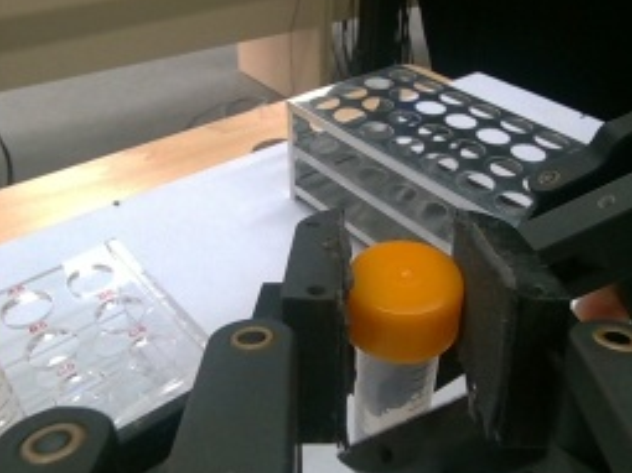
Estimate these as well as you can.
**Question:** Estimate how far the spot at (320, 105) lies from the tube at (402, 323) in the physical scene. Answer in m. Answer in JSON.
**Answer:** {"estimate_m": 0.26}

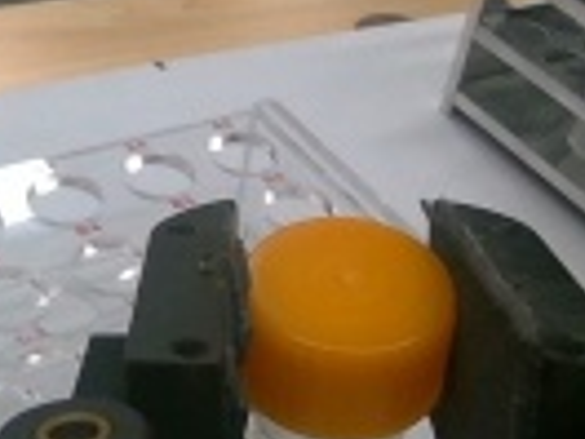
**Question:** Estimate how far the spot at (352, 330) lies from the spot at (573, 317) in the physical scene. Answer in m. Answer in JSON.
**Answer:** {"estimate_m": 0.02}

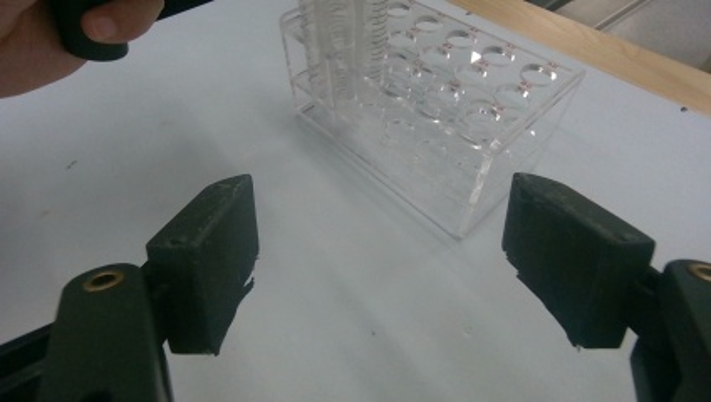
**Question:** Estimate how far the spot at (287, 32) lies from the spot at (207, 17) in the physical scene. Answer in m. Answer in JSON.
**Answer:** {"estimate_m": 0.20}

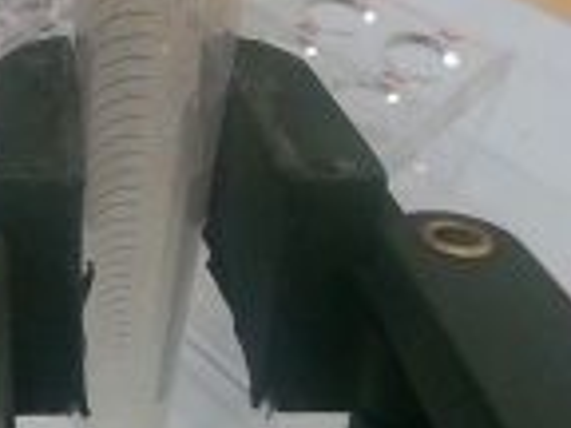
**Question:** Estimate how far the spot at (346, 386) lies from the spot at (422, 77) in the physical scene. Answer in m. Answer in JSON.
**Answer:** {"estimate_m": 0.14}

